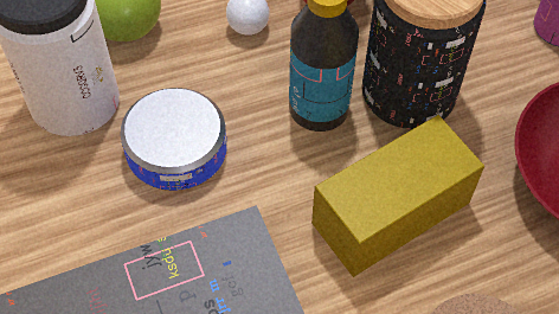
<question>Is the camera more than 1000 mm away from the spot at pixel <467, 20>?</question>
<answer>no</answer>
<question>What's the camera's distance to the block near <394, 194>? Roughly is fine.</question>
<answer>631 mm</answer>
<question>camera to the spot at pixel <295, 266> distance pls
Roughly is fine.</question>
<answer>668 mm</answer>
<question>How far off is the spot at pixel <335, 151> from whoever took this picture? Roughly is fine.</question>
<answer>725 mm</answer>
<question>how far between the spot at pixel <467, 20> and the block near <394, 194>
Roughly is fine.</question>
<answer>142 mm</answer>
